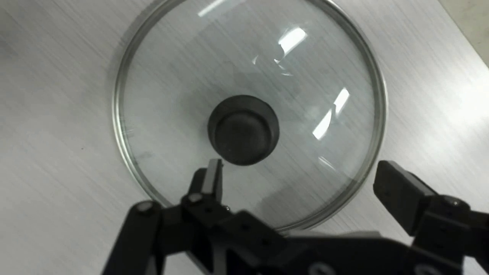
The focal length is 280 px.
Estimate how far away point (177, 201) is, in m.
0.30
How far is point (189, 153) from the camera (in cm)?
27.9
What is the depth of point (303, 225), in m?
0.29
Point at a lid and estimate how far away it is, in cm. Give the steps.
Location: (250, 88)
Edge pixels: (114, 115), (386, 115)
Span in pixels = 386 - 114 = 272 px
Physical span: about 25.5 cm
Depth = focal length * physical span / span in pixels = 280 * 25.5 / 272 = 26.2 cm
